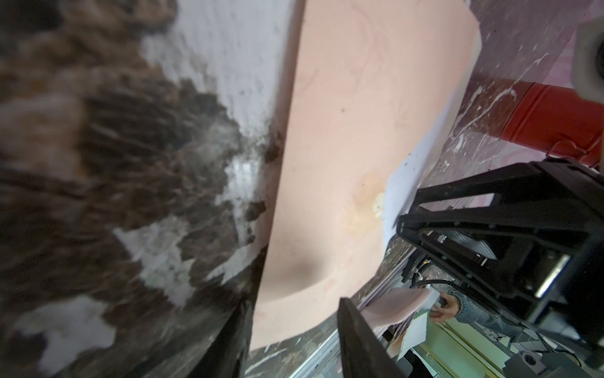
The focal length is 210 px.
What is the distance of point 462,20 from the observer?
0.098 meters

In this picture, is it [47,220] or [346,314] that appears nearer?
[47,220]

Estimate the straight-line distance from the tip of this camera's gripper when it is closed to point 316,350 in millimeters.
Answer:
173

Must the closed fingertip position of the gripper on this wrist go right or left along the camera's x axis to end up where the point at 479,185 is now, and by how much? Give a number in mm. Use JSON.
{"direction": "right", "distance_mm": 124}

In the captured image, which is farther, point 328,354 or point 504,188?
point 328,354

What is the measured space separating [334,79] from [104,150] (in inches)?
2.34

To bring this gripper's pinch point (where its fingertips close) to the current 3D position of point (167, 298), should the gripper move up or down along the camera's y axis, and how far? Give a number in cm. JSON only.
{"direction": "up", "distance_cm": 1.9}

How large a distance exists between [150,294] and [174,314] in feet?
0.047

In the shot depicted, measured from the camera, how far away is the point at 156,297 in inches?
2.50

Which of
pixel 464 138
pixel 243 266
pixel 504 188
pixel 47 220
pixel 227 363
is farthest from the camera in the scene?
pixel 464 138

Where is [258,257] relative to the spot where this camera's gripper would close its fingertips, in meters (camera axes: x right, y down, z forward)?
(-0.014, -0.025, -0.008)

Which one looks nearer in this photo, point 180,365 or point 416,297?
point 180,365

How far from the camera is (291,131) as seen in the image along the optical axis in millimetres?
66

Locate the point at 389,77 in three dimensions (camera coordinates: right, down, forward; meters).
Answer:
(0.035, -0.038, 0.077)

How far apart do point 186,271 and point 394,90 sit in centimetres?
9.5

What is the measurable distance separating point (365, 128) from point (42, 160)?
8.5 centimetres

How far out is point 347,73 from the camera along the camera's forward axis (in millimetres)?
66

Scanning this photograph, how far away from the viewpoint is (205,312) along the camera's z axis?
0.081 m

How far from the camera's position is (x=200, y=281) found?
0.072m

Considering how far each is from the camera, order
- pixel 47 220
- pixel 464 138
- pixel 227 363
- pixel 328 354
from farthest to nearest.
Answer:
pixel 328 354
pixel 464 138
pixel 227 363
pixel 47 220

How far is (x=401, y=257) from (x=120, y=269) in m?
0.327

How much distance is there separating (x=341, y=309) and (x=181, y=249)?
0.218 feet

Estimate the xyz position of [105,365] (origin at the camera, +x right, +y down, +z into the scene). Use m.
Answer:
(-0.056, 0.050, 0.063)

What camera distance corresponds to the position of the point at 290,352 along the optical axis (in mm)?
175

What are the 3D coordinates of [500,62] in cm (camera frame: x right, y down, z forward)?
(16.7, -9.5, 17.1)

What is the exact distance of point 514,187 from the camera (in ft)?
0.442

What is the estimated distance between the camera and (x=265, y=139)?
6.2 centimetres
